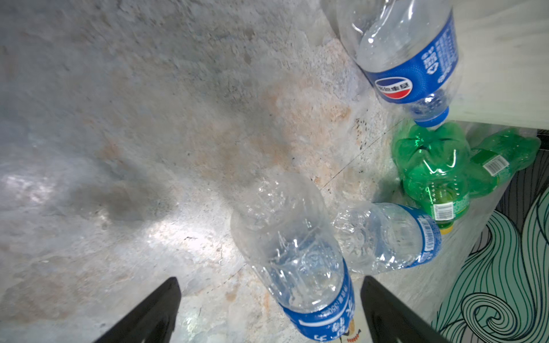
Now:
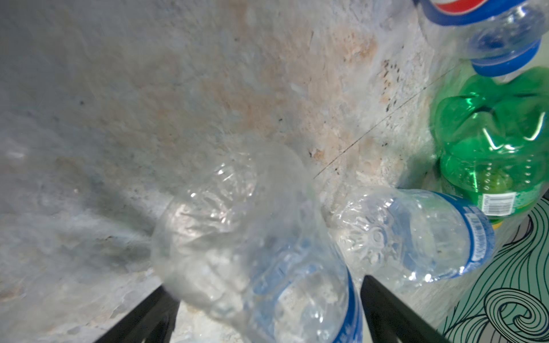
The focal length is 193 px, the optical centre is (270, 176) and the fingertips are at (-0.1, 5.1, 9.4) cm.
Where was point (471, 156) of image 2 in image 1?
[420, 179]
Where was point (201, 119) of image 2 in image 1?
[248, 160]
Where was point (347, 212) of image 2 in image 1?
[338, 220]
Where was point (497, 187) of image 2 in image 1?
[441, 199]
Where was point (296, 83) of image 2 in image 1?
[303, 136]
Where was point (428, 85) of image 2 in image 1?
[386, 131]
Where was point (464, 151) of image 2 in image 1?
[416, 175]
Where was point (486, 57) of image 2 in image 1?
[418, 118]
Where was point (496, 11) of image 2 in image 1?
[417, 98]
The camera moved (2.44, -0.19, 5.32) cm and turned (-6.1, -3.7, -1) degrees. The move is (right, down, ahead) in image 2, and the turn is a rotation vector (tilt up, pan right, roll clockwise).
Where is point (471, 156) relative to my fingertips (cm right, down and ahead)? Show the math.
Same point in image 1: (420, 179)
Lens distortion: small
With the camera's turn undone = (420, 179) rotated by (6.1, 3.7, 1) degrees = (442, 161)
Shift in x = 442 - 471 = -29 px
Pixels from centre = 442 - 270 = 172 px
Depth = (focal length * move right - pixels from centre * move ahead) / shift = (193 * 2.44 - 172 * 5.32) / (-29) = (470.92 - 915.04) / (-29) = -444.12 / (-29) = 15.3 cm
Right of the camera ~ 16.1 cm
Down from the camera ~ -1.5 cm
From the fingertips = (right, down, depth) - fingertips = (16.1, -1.5, 15.3) - (-0.1, 5.1, 9.4) = (16.2, -6.6, 5.9) cm
Between the fingers? no
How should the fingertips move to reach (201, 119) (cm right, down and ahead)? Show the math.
Same point in image 1: (248, 160)
Lens distortion: small
With the camera's turn undone = (248, 160) rotated by (6.1, 3.7, 1) degrees = (261, 139)
Shift in x = 261 - 201 = 60 px
Pixels from centre = 261 - 270 = -9 px
Depth = (focal length * move right - pixels from centre * move ahead) / shift = (193 * 2.44 - (-9) * 5.32) / 60 = (470.92 - (-47.88)) / 60 = 518.8 / 60 = 8.6 cm
Right of the camera ~ -3.1 cm
Down from the camera ~ -2.4 cm
From the fingertips = (right, down, depth) - fingertips = (-3.1, -2.4, 8.6) - (-0.1, 5.1, 9.4) = (-3.0, -7.5, -0.8) cm
Between the fingers? no
